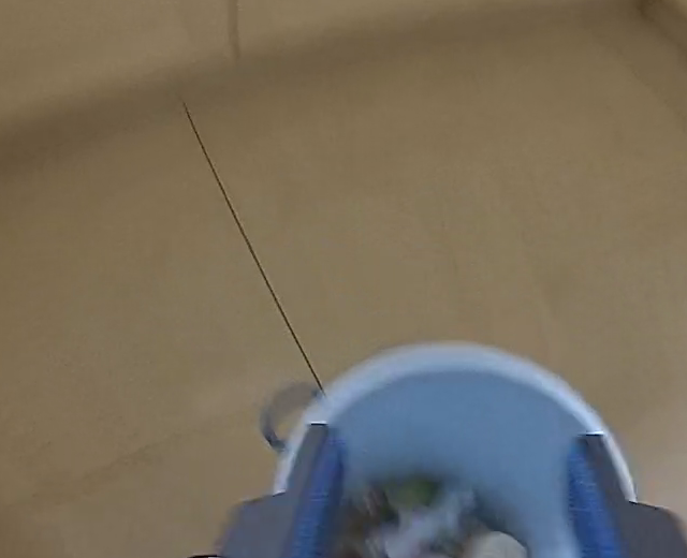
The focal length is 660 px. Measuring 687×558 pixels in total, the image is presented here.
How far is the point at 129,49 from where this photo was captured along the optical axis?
90.7 cm

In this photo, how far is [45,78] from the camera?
34.44 inches

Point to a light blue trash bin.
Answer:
(546, 419)

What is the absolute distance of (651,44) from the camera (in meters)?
1.37

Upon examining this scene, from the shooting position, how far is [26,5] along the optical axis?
76.3 cm

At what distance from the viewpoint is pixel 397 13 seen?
1092mm

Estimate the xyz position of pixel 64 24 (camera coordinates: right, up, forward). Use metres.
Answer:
(-0.385, 0.333, 0.817)

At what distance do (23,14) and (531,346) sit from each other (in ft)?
2.77

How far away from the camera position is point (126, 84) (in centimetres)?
96.9

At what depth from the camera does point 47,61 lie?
2.801 feet

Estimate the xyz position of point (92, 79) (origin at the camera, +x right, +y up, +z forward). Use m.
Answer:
(-0.374, 0.284, 0.920)

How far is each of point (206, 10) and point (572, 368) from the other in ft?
2.41

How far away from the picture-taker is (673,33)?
132.9cm
